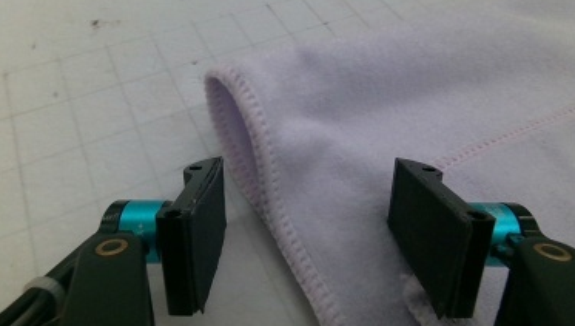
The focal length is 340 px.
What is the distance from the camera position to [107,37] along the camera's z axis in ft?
0.481

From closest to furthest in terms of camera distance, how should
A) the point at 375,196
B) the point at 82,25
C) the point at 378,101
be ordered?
the point at 375,196 < the point at 378,101 < the point at 82,25

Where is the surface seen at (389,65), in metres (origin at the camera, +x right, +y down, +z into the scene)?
(0.040, -0.038, 0.133)

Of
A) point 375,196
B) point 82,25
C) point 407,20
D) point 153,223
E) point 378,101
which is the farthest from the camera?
point 407,20

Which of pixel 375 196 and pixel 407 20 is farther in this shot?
pixel 407 20

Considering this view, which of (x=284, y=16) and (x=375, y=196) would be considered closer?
(x=375, y=196)

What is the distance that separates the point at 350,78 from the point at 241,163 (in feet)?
0.180

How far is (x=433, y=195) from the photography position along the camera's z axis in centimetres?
7.8

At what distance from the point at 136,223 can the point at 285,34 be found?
0.391ft

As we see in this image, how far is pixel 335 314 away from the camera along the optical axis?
80 millimetres

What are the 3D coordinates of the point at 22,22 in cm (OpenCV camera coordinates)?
(-12.0, -6.3, 14.7)

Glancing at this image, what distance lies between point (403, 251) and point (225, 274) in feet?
0.167

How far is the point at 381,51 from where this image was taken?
13.3 cm

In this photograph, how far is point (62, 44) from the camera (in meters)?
0.142

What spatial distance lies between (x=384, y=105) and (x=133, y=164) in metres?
0.095

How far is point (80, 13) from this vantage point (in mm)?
154

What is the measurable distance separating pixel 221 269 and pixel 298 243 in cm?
2.8

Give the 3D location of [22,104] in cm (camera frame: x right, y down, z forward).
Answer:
(-10.1, -2.2, 12.4)

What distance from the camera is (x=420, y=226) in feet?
0.271

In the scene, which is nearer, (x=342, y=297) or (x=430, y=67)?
(x=342, y=297)

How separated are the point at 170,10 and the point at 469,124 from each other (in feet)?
0.471

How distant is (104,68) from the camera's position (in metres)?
0.137

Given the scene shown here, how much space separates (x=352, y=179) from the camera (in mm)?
101
